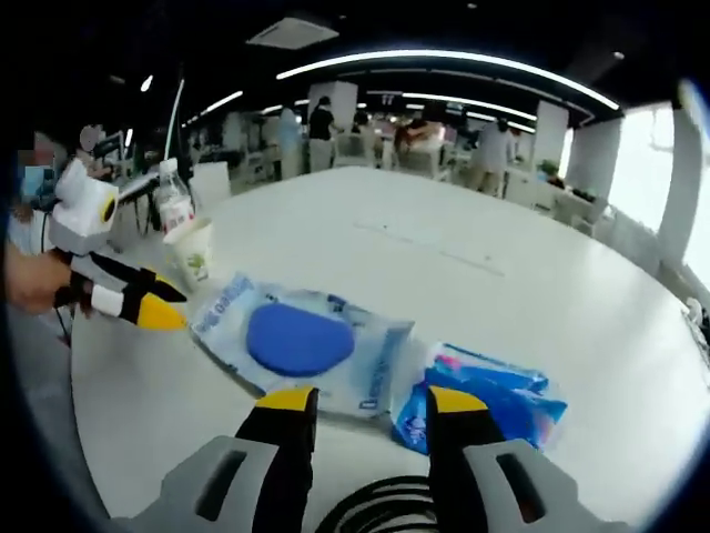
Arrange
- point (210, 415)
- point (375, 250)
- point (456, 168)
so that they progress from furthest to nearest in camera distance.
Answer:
1. point (456, 168)
2. point (375, 250)
3. point (210, 415)

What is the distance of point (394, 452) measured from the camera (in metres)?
0.131

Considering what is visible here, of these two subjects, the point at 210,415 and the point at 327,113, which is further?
the point at 327,113

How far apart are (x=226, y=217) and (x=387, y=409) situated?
0.538 metres

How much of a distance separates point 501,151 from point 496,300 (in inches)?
97.45

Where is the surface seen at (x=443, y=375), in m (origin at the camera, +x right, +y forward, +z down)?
(0.055, 0.151, 0.070)

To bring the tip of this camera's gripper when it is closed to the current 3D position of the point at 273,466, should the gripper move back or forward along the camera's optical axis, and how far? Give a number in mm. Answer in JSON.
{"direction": "back", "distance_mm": 82}

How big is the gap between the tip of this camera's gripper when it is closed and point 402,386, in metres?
0.035

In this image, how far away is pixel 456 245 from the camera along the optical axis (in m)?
0.396

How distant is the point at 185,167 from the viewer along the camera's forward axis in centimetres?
49.2

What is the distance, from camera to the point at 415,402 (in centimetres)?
15.1

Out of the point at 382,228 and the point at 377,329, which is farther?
the point at 382,228

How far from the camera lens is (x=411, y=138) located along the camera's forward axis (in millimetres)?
1895

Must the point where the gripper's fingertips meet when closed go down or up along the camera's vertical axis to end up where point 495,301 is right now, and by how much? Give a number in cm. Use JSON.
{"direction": "up", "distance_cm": 2.4}

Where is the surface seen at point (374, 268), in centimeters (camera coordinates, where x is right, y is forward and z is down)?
(1.1, 32.3, -1.2)

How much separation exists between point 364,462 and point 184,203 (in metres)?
0.367

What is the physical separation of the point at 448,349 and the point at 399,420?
0.310ft

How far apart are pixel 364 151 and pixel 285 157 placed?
4.686 ft

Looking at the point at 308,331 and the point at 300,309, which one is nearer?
the point at 308,331

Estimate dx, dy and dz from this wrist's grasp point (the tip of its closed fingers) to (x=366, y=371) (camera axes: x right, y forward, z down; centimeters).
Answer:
(-1.1, 5.0, 2.0)

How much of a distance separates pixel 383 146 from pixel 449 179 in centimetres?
96.9

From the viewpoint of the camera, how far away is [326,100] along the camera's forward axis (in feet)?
8.567

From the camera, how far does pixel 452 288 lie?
0.292 meters

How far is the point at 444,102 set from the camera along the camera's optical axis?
7.591 ft

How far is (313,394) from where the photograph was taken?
95mm

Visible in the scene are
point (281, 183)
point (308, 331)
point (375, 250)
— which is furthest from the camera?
point (281, 183)

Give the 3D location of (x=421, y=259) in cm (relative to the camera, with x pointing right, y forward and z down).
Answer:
(8.2, 34.9, -2.7)
